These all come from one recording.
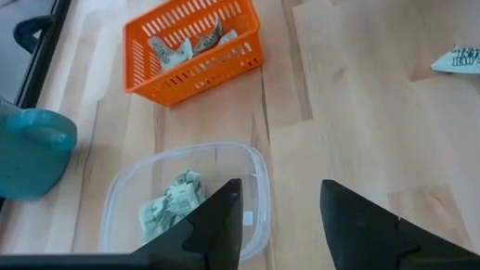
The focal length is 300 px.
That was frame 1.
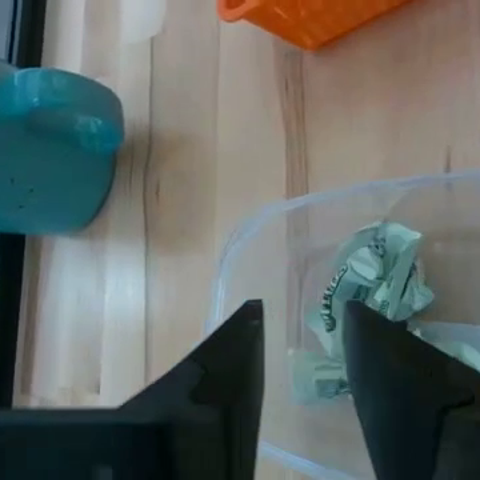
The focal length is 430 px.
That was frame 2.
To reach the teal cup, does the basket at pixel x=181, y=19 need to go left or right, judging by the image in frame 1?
left

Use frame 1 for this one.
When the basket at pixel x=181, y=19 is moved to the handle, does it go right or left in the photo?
left

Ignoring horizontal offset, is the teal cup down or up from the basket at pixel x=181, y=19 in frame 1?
down

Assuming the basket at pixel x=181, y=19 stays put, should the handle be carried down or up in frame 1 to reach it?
up

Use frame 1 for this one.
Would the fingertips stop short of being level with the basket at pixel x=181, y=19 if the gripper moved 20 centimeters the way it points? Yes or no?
yes

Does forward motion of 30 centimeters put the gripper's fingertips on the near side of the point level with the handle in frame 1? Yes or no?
no

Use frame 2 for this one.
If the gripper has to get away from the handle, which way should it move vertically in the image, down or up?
down

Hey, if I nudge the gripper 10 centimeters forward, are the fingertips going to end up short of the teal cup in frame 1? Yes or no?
yes

